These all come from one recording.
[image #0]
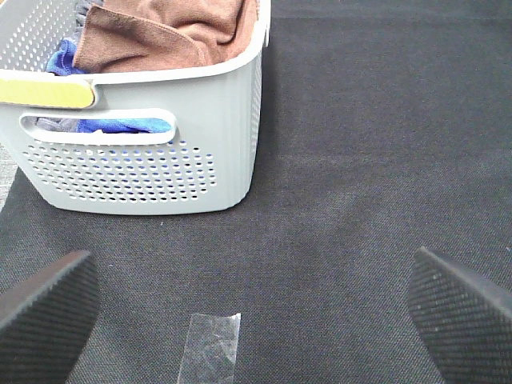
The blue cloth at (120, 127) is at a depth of 403 mm.
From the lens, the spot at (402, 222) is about 416 mm away.
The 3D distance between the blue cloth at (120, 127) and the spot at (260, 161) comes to 163 mm.
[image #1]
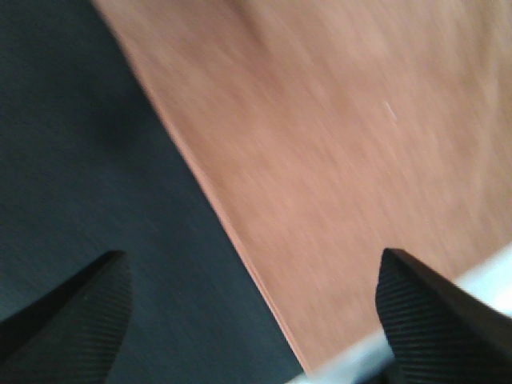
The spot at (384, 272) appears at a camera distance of 116 mm.
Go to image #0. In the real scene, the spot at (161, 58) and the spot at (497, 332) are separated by 447 mm, point to point.
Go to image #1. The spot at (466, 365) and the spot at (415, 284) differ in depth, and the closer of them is the spot at (466, 365).
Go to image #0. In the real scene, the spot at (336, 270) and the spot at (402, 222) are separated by 94 mm, point to point.
